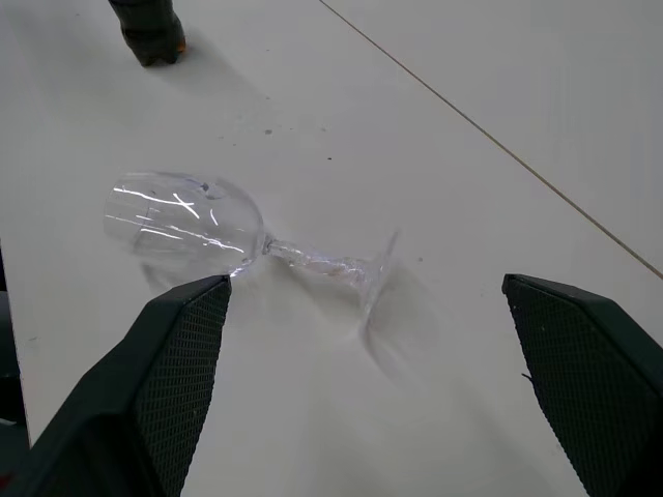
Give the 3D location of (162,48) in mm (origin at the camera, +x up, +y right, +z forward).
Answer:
(200, -163, 397)

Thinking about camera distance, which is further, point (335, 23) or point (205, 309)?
point (335, 23)

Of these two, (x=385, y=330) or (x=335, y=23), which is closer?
(x=385, y=330)

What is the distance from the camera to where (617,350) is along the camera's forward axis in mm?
65

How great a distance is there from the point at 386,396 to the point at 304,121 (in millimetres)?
247

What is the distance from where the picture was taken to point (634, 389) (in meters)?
0.06

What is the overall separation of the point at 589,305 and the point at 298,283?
20.7cm

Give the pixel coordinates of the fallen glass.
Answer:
[198,220]

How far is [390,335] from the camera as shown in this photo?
25.1 centimetres

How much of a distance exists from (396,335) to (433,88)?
0.839ft

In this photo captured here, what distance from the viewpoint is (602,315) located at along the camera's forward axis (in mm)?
72

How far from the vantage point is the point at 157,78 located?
0.40 metres

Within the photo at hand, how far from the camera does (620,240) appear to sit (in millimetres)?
289

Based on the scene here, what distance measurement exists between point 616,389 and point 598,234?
0.904 feet

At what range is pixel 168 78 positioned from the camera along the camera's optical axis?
401 millimetres

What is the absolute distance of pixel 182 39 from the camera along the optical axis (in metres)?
0.41

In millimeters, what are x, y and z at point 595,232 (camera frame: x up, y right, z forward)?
(12, 197, 294)
